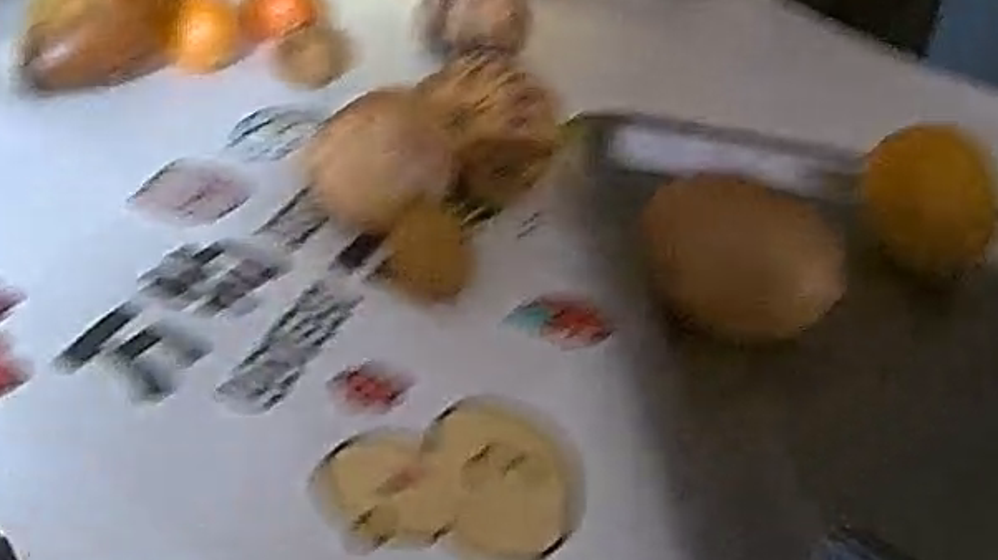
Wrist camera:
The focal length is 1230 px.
For a two-finger grasp, how wide is the brown oval fruit @ column 746, row 262? Answer in centimetres. 6.5
